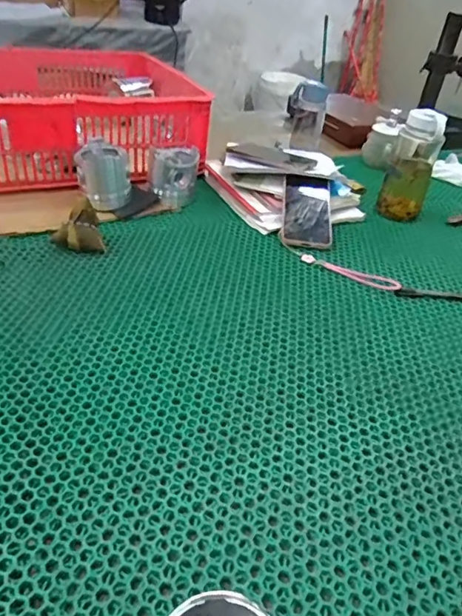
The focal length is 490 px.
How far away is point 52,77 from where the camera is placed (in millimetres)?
1069

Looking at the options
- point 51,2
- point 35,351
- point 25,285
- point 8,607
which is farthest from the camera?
point 51,2

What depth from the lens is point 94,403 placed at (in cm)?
46.9

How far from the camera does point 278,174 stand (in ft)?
2.740

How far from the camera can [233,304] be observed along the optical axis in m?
0.615

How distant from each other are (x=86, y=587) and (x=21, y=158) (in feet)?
2.194

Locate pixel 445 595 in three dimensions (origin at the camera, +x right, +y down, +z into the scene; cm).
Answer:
(15.7, 21.1, 35.5)

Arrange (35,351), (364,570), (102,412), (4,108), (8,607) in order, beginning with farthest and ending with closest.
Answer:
(4,108) > (35,351) > (102,412) > (364,570) > (8,607)

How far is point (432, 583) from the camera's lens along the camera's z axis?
362mm

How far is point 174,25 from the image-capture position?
2.099 meters

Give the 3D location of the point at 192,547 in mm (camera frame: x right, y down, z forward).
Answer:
(-29, 180, 365)

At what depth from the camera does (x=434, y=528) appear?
0.397 metres

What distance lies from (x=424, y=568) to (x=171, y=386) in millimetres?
271

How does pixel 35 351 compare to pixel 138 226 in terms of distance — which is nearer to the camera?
pixel 35 351

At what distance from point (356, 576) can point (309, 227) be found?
1.719ft

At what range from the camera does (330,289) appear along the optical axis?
2.177ft

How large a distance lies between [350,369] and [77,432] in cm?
29.2

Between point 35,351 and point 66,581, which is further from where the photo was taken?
point 35,351

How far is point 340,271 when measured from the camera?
0.698 meters

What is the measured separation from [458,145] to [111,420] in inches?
46.76

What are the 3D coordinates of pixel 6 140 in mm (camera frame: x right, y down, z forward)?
(-351, -262, 757)

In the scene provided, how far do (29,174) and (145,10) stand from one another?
63.08 inches

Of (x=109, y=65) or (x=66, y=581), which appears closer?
(x=66, y=581)
